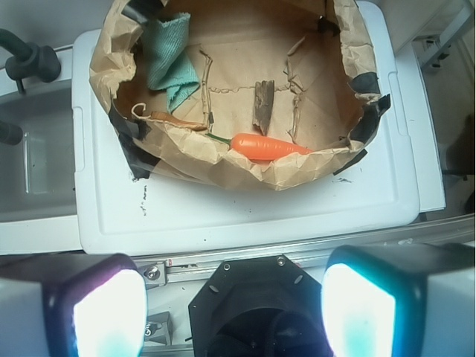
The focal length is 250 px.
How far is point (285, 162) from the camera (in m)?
0.195
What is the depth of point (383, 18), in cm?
30.0
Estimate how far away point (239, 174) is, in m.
0.199
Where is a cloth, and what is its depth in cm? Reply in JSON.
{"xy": [171, 71], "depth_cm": 28.2}
